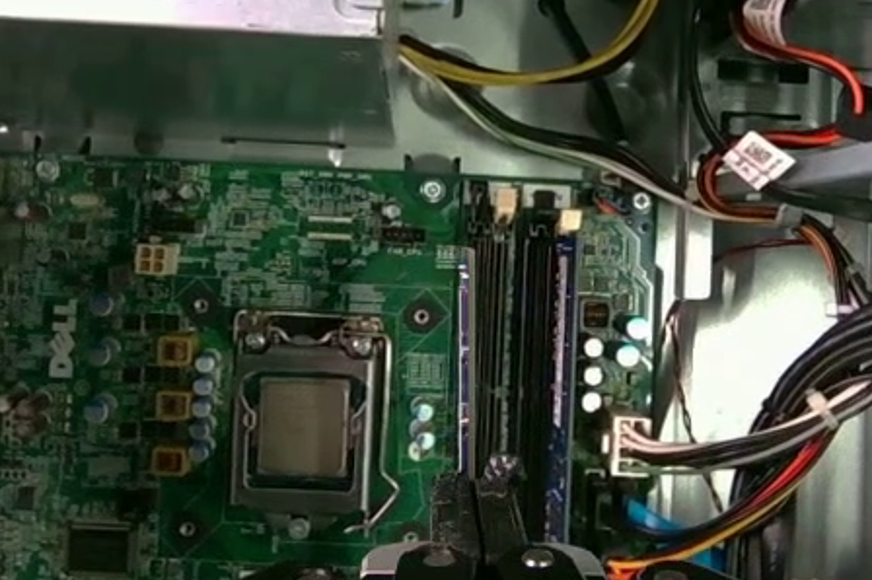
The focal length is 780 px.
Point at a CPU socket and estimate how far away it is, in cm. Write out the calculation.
Pixel: (308, 372)
Edges: (305, 516), (312, 314)
Apparent span = √((312 - 305)² + (516 - 314)²) = 202 px
Real span ≈ 6.7 cm
Distance = focal length × real span / apparent span = 780 × 6.7 / 202 = 25.9 cm
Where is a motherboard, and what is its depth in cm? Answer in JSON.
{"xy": [230, 366], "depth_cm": 26.1}
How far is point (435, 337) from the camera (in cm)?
26.4
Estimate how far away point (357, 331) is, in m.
0.260
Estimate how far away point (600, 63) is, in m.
0.227
